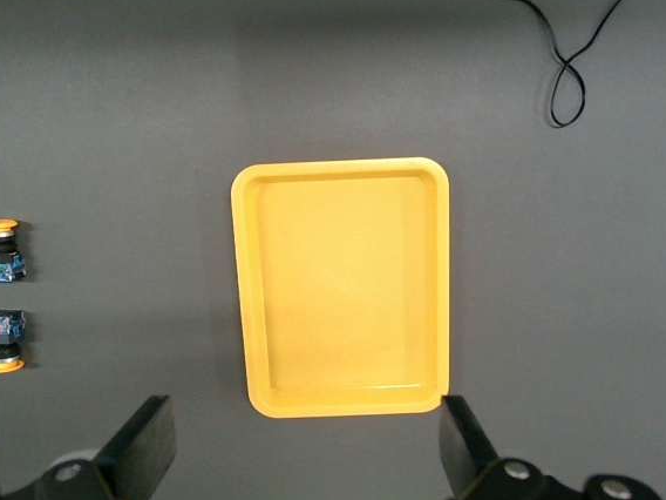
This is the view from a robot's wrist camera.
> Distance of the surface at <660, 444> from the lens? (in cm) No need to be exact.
64
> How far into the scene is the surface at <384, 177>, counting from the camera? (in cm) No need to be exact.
57
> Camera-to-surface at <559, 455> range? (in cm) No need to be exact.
64
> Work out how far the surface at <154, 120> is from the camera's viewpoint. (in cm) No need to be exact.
57
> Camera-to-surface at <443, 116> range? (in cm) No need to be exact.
56
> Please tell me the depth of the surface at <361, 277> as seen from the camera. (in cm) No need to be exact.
60
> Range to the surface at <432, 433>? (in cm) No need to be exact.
64
